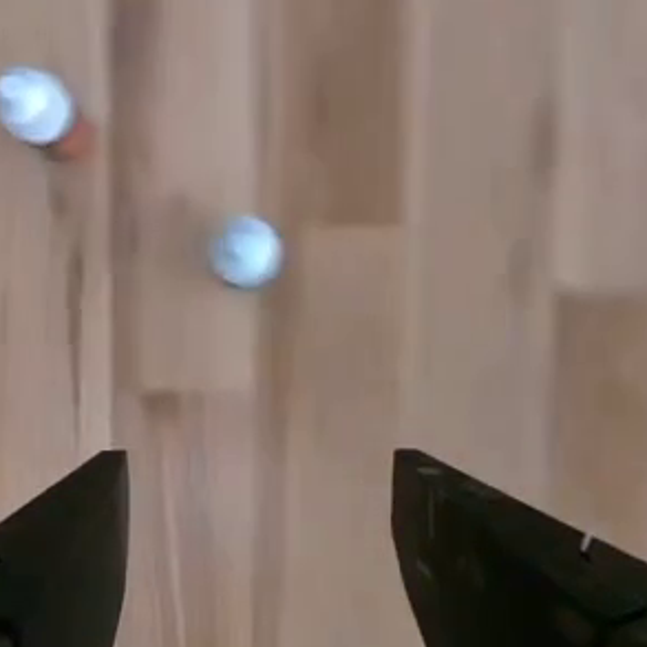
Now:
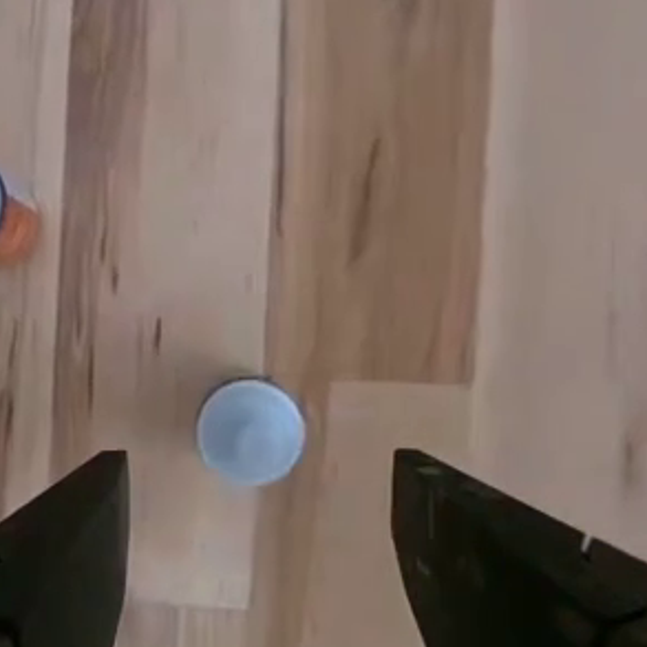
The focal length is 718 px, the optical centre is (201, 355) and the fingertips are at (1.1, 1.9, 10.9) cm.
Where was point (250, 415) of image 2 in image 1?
[243, 231]
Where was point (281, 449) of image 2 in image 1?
[271, 257]
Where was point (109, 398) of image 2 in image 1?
[149, 250]
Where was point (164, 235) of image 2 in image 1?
[182, 132]
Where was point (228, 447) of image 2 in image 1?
[230, 252]
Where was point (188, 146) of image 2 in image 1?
[195, 68]
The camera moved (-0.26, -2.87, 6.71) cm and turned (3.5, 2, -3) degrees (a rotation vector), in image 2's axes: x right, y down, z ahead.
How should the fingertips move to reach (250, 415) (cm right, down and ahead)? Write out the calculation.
Same point in image 1: (243, 231)
Lens distortion: small
With the camera's turn undone = (243, 231) rotated by (-3.5, -2, 3) degrees = (223, 278)
Shift in y = 278 − 415 = -137 px
Pixels from centre = 278 − 355 = -77 px
Depth = (focal length × move down − pixels from centre × move ahead) / shift = (718 × (-2.87) − (-77) × 6.71) / (-137) = (-2060.66 − (-516.67)) / (-137) = -1543.99 / (-137) = 11.3 cm
Right of the camera = (x − centre x) × depth / focal length = (250 − 201) × 11.3 / 718 = 0.8 cm
Down from the camera = (y − centre y) × depth / focal length = (415 − 355) × 11.3 / 718 = 0.9 cm
From the fingertips = (right, down, depth) − fingertips = (0.8, 0.9, 11.3) − (1.1, 1.9, 10.9) = (-0.3, -1.0, 0.4) cm
Would closing now pinch that exact spot? maybe
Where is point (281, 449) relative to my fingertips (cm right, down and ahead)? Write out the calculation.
Same point in image 1: (271, 257)
Lens distortion: small
With the camera's turn undone = (271, 257) rotated by (-3.5, -2, 3) degrees = (249, 305)
Shift in y = 305 − 449 = -144 px
Pixels from centre = 305 − 355 = -50 px
Depth = (focal length × move down − pixels from centre × move ahead) / shift = (718 × (-2.87) − (-50) × 6.71) / (-144) = (-2060.66 − (-335.5)) / (-144) = -1725.16 / (-144) = 12.0 cm
Right of the camera = (x − centre x) × depth / focal length = (281 − 201) × 12.0 / 718 = 1.3 cm
Down from the camera = (y − centre y) × depth / focal length = (449 − 355) × 12.0 / 718 = 1.6 cm
From the fingertips = (right, down, depth) − fingertips = (1.3, 1.6, 12.0) − (1.1, 1.9, 10.9) = (0.2, -0.3, 1.1) cm
Would closing now pinch that exact spot? maybe
